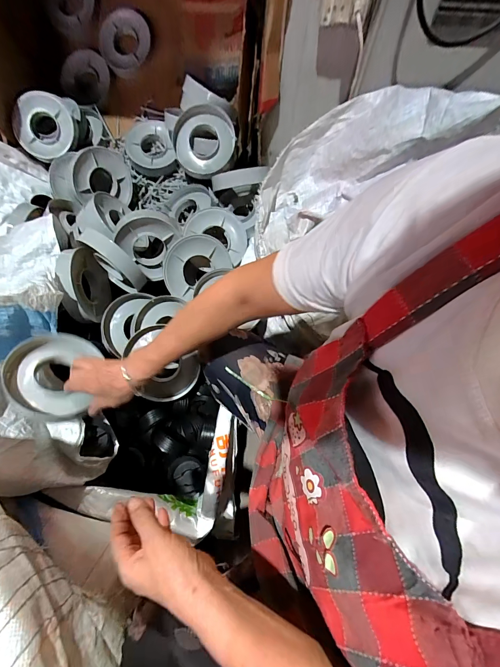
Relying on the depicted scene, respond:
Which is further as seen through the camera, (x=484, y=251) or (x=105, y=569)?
(x=105, y=569)

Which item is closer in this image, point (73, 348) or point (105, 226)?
point (73, 348)

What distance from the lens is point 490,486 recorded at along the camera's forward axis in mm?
156

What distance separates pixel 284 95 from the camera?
871 mm

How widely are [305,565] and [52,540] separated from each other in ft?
1.33

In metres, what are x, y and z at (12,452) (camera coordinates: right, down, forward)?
(-0.383, 0.193, 0.432)

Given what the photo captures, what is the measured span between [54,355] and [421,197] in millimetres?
549

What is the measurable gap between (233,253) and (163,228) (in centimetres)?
18.5

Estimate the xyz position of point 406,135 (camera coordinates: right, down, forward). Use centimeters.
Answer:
(27.4, -34.7, 63.9)

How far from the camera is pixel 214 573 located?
256mm

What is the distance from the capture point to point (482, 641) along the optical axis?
0.14 meters

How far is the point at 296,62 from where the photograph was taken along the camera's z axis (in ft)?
2.71

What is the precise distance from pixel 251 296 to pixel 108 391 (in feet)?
0.87

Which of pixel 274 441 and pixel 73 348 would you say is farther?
pixel 73 348

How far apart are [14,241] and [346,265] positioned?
0.71 m

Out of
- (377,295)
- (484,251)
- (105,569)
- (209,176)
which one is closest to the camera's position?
(484,251)

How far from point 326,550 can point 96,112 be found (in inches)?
52.99

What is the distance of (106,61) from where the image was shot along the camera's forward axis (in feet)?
3.64

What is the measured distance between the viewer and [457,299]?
19.6 cm

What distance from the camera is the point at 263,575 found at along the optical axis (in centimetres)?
33.6

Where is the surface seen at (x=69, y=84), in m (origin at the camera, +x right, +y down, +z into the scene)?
(-0.611, -0.811, 1.068)

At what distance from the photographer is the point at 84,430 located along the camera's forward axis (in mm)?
527

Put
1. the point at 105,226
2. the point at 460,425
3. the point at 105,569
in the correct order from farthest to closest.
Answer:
the point at 105,226, the point at 105,569, the point at 460,425
